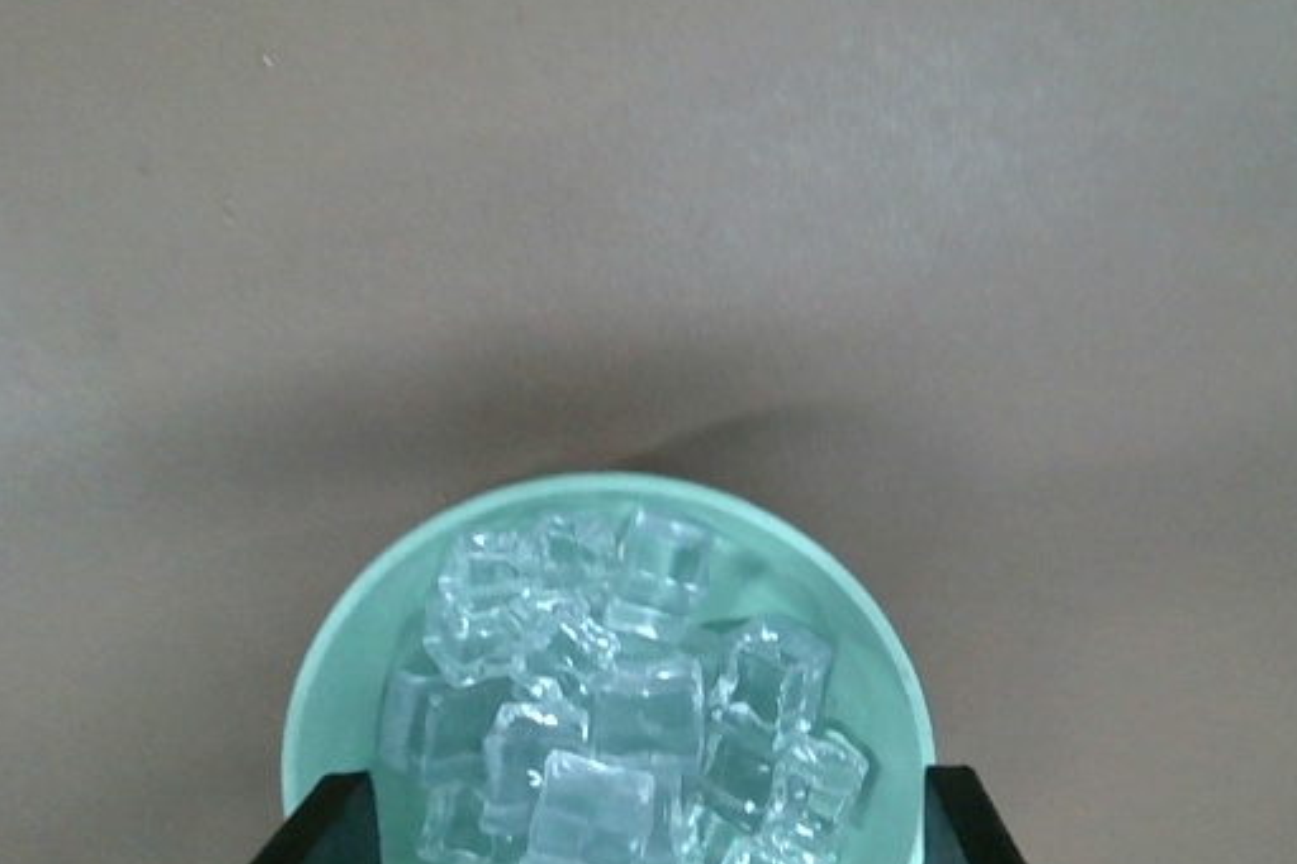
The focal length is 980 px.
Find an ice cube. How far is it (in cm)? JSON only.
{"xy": [594, 812], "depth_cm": 24.0}
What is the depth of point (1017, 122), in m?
0.236
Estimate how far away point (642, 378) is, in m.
0.244
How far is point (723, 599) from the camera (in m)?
0.239
